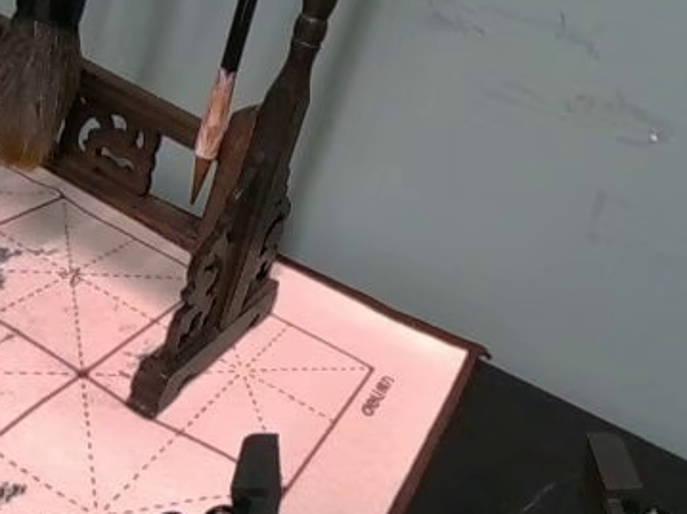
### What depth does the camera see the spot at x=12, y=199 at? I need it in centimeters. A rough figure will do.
about 41 centimeters

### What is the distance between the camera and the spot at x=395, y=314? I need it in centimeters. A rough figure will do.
about 43 centimeters

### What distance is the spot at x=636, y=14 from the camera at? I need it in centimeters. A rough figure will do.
about 34 centimeters

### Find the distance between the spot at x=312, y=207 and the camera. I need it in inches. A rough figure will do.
about 17 inches

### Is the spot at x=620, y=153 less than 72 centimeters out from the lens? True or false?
true

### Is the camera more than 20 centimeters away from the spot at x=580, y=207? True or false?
true

